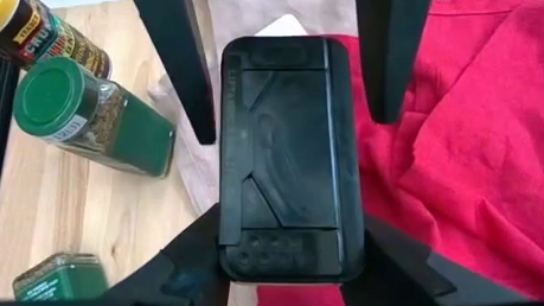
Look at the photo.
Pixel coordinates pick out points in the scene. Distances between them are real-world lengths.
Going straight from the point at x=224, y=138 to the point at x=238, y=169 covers 0.008 meters.
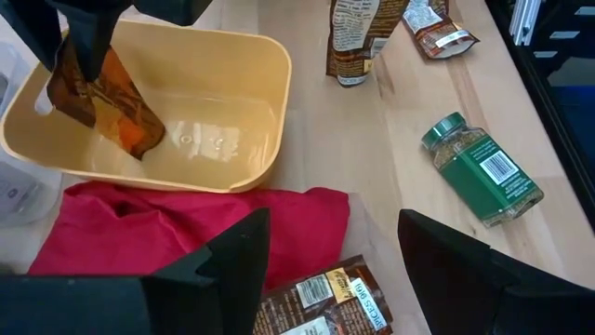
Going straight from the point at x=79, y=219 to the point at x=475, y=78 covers 0.448 meters.
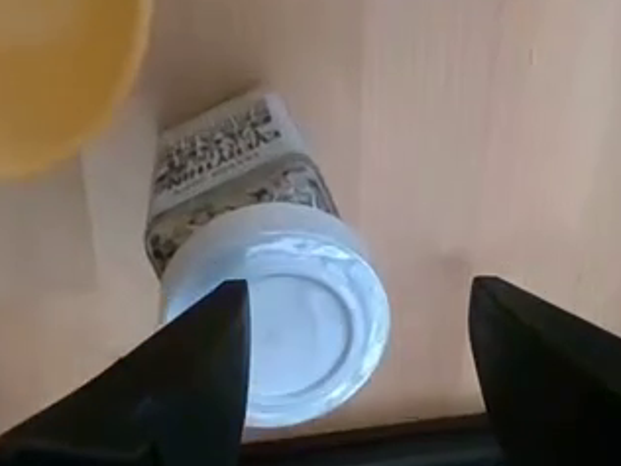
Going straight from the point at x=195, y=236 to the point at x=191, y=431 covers 0.071 meters.
